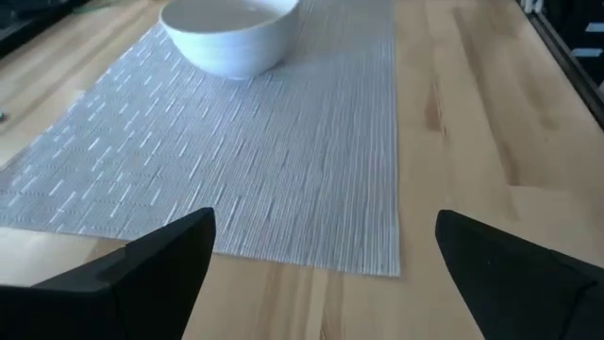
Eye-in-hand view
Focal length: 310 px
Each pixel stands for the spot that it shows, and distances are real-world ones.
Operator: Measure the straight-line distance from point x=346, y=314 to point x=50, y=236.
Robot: Around 24.4 cm
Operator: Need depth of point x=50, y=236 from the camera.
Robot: Around 24.8 cm
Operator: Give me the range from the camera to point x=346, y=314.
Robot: Around 19.1 cm
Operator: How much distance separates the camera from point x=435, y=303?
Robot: Around 19.2 cm
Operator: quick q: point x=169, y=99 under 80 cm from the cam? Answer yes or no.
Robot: Yes
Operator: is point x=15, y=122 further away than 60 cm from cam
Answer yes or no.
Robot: No
